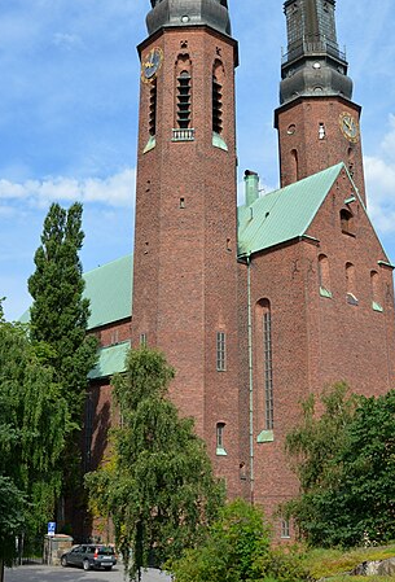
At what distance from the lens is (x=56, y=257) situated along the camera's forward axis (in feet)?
131

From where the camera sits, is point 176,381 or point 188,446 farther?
point 176,381

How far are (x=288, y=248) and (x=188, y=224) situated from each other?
191 inches

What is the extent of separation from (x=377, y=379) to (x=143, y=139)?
1648cm

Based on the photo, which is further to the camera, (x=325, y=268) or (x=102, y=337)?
(x=102, y=337)

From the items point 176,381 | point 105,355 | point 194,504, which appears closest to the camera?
point 194,504

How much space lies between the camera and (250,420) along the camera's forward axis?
3746 cm

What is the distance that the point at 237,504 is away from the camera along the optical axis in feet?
66.3

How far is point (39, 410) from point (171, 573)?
38.5ft

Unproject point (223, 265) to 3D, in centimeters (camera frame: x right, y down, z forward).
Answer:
(120, -120, 3765)

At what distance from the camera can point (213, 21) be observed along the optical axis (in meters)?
40.8

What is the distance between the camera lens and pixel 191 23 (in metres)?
40.2

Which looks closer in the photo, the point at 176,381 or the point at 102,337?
the point at 176,381

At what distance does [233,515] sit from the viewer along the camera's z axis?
19597 millimetres

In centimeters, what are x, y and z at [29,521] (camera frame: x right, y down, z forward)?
(-553, 755, 2732)

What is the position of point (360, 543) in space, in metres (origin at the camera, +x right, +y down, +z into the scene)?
(4.54, 7.01, 23.14)

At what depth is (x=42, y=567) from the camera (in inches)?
1487

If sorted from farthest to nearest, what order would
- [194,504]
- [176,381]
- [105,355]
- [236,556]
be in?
[105,355]
[176,381]
[194,504]
[236,556]

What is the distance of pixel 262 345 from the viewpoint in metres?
38.2

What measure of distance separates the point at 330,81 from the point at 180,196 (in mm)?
20407

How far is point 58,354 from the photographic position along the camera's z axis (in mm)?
38524

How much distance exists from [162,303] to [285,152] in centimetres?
2171

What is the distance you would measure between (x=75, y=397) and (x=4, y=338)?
725cm
